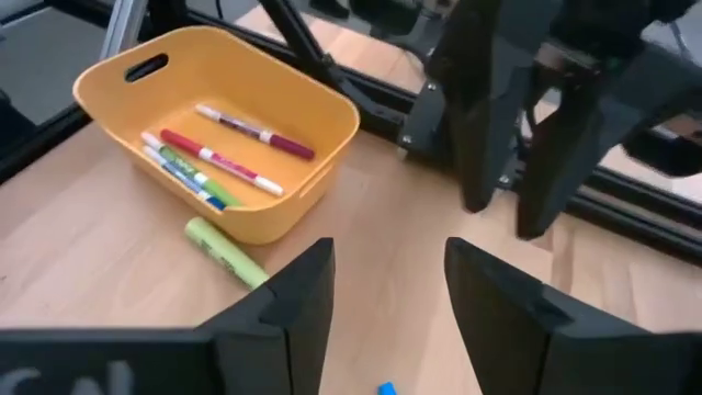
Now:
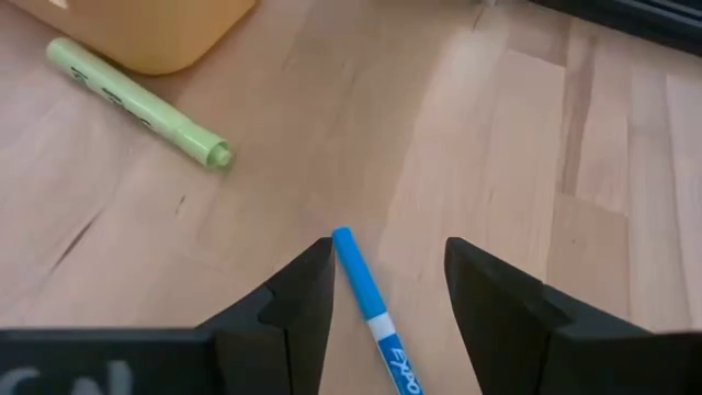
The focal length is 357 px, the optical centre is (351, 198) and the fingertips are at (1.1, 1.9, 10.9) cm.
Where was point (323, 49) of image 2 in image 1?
[371, 230]
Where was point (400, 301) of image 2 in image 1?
out of view
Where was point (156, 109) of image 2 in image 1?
[251, 270]
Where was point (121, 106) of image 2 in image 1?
[231, 271]
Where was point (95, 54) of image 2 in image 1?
[217, 228]
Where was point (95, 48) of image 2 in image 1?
[217, 224]
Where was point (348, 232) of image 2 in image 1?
[391, 385]
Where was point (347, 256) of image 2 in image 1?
out of view
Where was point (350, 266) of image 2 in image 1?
out of view
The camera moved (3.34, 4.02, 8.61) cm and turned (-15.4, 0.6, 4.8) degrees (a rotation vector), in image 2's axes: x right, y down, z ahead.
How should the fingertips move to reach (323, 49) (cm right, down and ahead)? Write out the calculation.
In image 1: (371, 230)
Lens distortion: small
Without the rotation = (371, 230) rotated by (15.4, -0.6, -4.8) degrees = (366, 132)
Parallax in y = 132 − 49 = 83 px
Pixels from centre = 132 − 198 = -66 px
Depth = (focal length × move down − pixels from centre × move ahead) ÷ parallax = (357 × 4.02 − (-66) × 8.61) ÷ 83 = (1435.14 − (-568.26)) ÷ 83 = 2003.4 ÷ 83 = 24.1 cm
Right of the camera = (x − centre x) × depth ÷ focal length = (323 − 351) × 24.1 ÷ 357 = -1.9 cm
Down from the camera = (y − centre y) × depth ÷ focal length = (49 − 198) × 24.1 ÷ 357 = -10.1 cm
From the fingertips = (right, down, depth) − fingertips = (-1.9, -10.1, 24.1) − (1.1, 1.9, 10.9) = (-3.0, -12.0, 13.2) cm
Would the fingertips close on that exact spot? no
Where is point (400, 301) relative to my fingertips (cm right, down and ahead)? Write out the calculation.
In image 1: out of view, so can't triangulate
Depth by eye ≈ 18.5 cm
Right of the camera = (x − centre x) × depth ÷ focal length = (400 − 351) × 18.5 ÷ 357 = 2.5 cm
Down from the camera = (y − centre y) × depth ÷ focal length = (301 − 198) × 18.5 ÷ 357 = 5.3 cm
From the fingertips = (right, down, depth) − fingertips = (2.5, 5.3, 18.5) − (1.1, 1.9, 10.9) = (1.4, 3.4, 7.6) cm
Would the fingertips close on that exact spot? no
